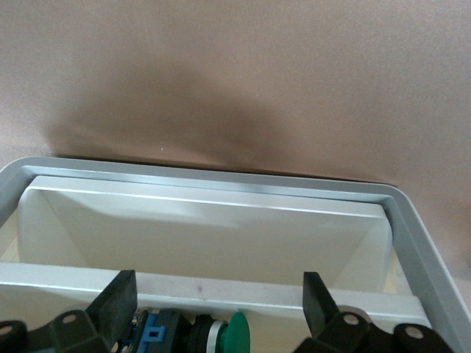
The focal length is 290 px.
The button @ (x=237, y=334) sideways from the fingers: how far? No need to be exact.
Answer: right 1 centimetre
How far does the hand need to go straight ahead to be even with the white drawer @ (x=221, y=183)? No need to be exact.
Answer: roughly 4 centimetres
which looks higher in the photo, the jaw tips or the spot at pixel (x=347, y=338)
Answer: the jaw tips
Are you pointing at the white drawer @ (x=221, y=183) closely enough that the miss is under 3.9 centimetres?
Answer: no
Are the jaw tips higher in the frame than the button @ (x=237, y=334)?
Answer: yes
